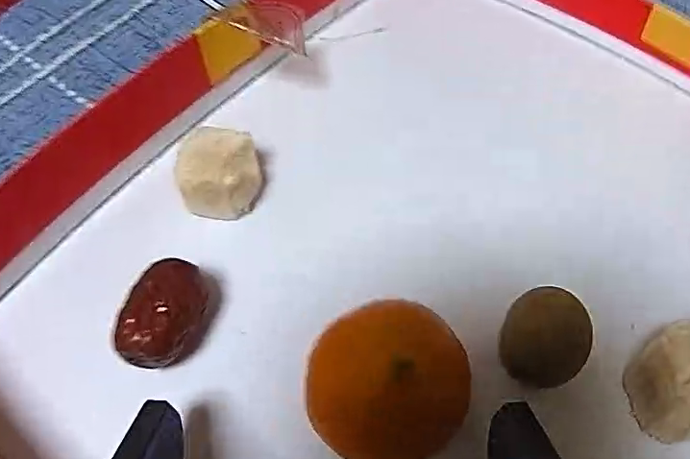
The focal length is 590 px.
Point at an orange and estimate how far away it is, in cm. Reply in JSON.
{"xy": [387, 384], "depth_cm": 10.3}
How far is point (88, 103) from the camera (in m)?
0.186
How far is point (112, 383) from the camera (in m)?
0.132
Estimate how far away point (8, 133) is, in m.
0.174
